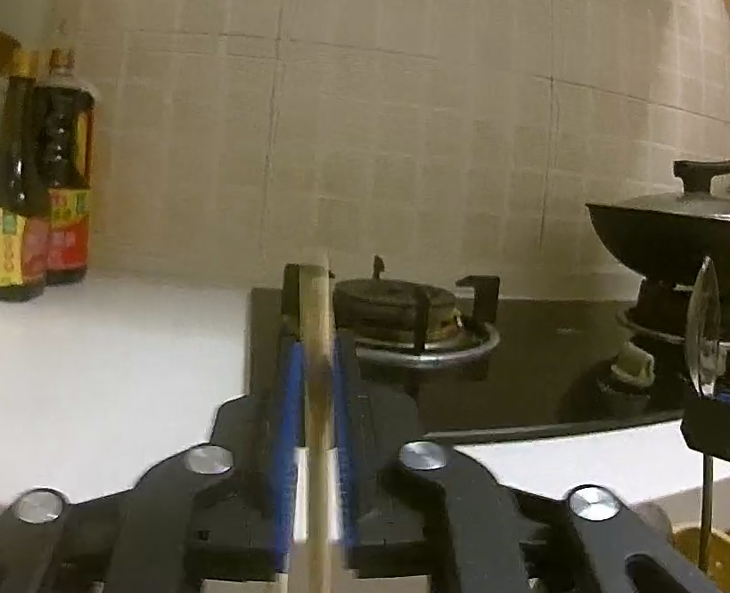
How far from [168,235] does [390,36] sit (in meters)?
0.441

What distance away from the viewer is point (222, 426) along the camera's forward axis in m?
0.094

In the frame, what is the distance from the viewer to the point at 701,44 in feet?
2.831

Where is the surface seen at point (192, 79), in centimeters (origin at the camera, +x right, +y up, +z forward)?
(-24.2, 30.4, 70.5)

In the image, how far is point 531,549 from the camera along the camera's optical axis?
7.2 cm

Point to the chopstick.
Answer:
(318, 517)

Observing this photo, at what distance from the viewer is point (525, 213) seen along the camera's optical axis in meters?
0.848

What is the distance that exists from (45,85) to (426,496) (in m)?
0.665

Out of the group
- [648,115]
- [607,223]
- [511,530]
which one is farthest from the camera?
[648,115]

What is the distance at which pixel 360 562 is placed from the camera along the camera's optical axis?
7.6 cm

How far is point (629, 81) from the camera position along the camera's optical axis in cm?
84.2

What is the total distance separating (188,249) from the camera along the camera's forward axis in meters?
0.755

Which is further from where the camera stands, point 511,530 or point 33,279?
point 33,279

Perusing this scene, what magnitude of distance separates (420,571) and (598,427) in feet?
1.079

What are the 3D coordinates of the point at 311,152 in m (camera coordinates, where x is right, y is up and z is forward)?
(-0.076, 0.205, 0.762)

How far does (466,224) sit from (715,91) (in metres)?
0.629

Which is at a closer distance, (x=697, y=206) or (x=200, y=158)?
(x=697, y=206)

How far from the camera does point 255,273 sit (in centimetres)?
78.2
